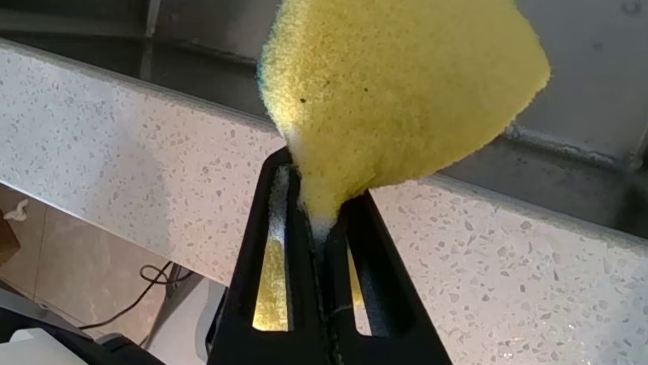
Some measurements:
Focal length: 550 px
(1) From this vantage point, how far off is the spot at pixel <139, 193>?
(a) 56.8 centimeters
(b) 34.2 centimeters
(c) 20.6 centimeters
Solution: b
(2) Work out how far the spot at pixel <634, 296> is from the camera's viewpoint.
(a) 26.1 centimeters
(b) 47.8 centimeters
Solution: a
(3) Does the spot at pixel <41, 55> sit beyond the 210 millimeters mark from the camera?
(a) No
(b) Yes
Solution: b
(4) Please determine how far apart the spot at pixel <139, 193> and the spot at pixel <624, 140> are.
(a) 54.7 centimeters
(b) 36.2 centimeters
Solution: b
